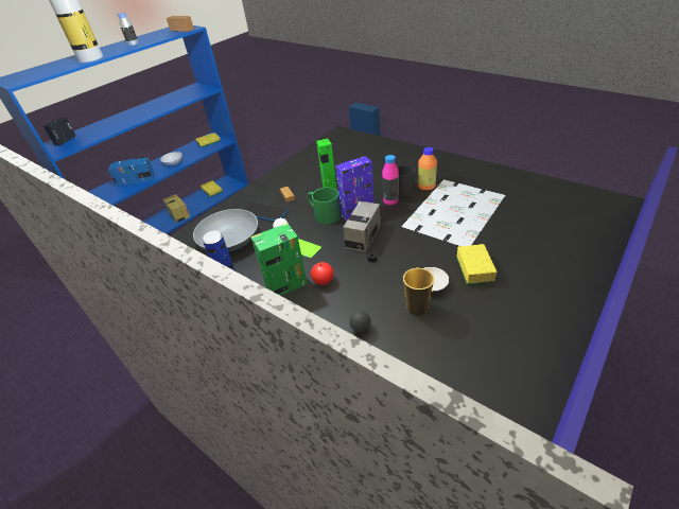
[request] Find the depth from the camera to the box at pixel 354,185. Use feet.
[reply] 4.0 feet
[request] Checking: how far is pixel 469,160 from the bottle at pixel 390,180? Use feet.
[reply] 1.3 feet
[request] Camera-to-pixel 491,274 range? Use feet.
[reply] 3.4 feet
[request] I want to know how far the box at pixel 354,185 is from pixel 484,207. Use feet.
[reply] 1.4 feet
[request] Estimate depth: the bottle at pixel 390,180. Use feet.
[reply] 4.3 feet
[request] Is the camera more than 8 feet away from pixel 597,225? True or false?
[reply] false
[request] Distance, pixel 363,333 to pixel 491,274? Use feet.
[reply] 1.2 feet
